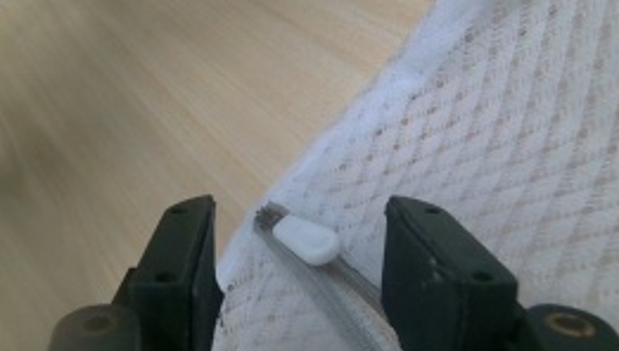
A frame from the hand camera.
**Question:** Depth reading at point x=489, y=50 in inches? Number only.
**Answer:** 5.3

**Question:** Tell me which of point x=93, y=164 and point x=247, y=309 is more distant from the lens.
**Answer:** point x=93, y=164

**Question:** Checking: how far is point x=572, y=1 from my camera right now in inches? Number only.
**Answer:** 4.9

